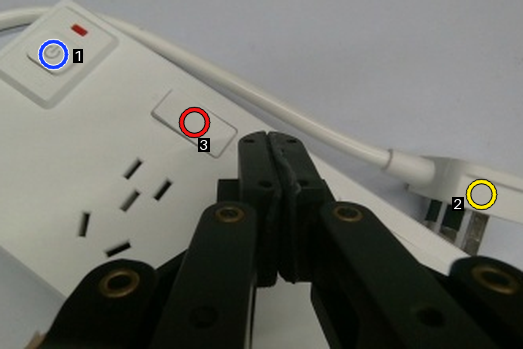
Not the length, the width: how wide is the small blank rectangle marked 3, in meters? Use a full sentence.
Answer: The estimated width of the small blank rectangle marked 3 is 0.014 metres.
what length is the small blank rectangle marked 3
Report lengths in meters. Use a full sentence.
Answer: From one end to the other, the small blank rectangle marked 3 is roughly 0.029 metres.
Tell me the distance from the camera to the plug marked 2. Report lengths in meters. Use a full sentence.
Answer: The image puts the plug marked 2 at a depth of 0.121 metres.
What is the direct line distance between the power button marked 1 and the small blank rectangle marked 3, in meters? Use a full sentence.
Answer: The real-world distance between the power button marked 1 and the small blank rectangle marked 3 is approximately 0.058 metres.
